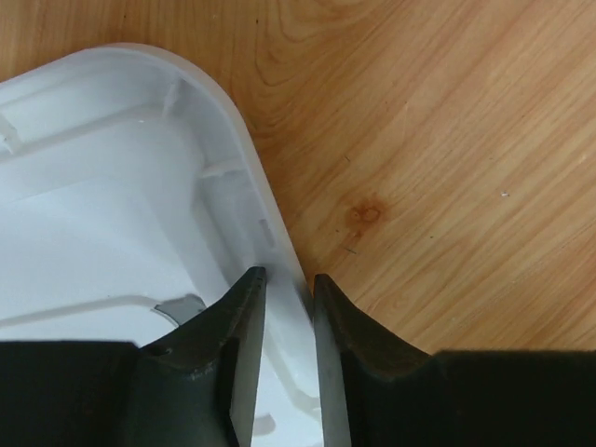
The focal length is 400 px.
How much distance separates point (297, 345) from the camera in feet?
0.554

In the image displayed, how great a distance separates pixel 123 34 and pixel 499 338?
17.4 cm

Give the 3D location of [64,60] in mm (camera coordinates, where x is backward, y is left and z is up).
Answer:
(-117, 69, 48)

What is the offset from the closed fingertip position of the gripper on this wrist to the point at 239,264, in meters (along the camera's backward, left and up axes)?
(-0.001, 0.018, 0.005)

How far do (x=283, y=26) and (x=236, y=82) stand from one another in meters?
0.021

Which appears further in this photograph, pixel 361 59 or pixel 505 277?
pixel 505 277

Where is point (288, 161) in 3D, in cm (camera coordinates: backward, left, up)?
(-13.0, 0.3, 2.0)

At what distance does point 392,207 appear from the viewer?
0.136m

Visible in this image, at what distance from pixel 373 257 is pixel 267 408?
3.89 inches

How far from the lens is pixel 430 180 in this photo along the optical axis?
0.425ft

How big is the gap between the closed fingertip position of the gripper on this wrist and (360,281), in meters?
0.028

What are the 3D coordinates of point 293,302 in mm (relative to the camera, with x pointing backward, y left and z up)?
(-156, 2, -31)

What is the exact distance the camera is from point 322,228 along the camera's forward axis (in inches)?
5.62

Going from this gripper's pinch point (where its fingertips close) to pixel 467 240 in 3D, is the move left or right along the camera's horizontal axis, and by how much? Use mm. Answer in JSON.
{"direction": "right", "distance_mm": 63}

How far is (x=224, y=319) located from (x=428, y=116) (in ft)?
0.267

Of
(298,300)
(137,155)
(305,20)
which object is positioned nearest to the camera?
(305,20)

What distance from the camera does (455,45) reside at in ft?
0.354

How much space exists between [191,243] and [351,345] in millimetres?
85

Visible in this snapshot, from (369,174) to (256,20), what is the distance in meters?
0.056

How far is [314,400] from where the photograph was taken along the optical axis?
189mm

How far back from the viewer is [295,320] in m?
0.161

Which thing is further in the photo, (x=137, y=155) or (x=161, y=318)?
(x=161, y=318)

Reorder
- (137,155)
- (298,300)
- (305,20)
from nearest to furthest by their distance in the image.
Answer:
(305,20)
(137,155)
(298,300)

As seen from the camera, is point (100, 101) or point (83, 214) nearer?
point (100, 101)

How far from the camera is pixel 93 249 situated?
152mm

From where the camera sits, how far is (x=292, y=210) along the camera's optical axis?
14.0cm

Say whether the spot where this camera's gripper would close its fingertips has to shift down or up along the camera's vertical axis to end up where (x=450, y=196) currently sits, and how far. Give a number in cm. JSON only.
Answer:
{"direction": "up", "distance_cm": 2.9}
